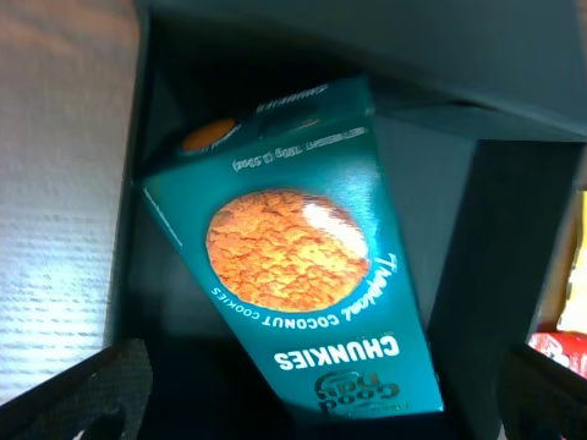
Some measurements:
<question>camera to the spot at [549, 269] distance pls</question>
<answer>The estimated depth of the spot at [549, 269] from the camera is 19 cm.</answer>
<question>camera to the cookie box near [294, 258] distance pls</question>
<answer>The estimated depth of the cookie box near [294, 258] from the camera is 15 cm.</answer>
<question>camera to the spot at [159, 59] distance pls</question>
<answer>The estimated depth of the spot at [159, 59] from the camera is 18 cm.</answer>
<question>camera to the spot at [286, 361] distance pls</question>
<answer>The estimated depth of the spot at [286, 361] from the camera is 18 cm.</answer>
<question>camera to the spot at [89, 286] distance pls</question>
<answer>The estimated depth of the spot at [89, 286] from the camera is 21 cm.</answer>
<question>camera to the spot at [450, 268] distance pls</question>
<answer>The estimated depth of the spot at [450, 268] from the camera is 26 cm.</answer>
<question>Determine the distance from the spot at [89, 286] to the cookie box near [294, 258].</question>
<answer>The direct distance between the spot at [89, 286] and the cookie box near [294, 258] works out to 12 cm.</answer>
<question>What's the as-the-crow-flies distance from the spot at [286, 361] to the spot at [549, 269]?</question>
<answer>Measured in 3D, the distance from the spot at [286, 361] to the spot at [549, 269] is 14 cm.</answer>
